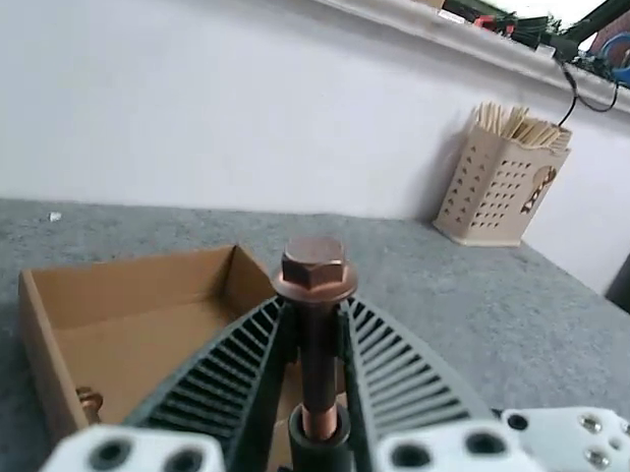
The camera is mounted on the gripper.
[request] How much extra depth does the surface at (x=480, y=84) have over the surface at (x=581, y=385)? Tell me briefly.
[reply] My estimate is 18 cm.
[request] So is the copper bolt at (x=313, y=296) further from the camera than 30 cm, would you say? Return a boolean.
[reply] False
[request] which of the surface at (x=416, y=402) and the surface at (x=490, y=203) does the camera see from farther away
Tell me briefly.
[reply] The farther one is the surface at (x=490, y=203).
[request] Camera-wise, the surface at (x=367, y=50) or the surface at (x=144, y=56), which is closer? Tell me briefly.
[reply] The surface at (x=144, y=56) is in front.
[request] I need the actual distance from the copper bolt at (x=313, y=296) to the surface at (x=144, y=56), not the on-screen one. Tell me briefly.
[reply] Somewhere around 37 cm.
